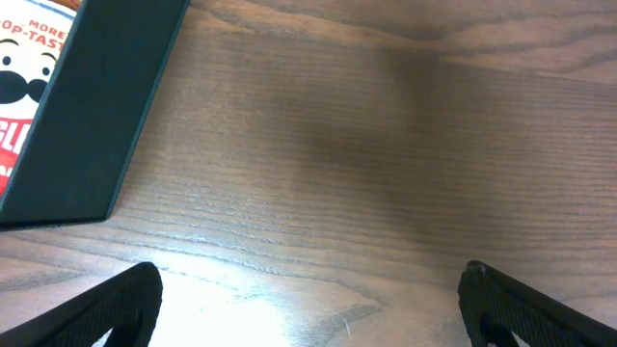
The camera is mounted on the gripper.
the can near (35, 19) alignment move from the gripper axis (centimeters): left by 13, then up by 8
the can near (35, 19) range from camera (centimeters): 15
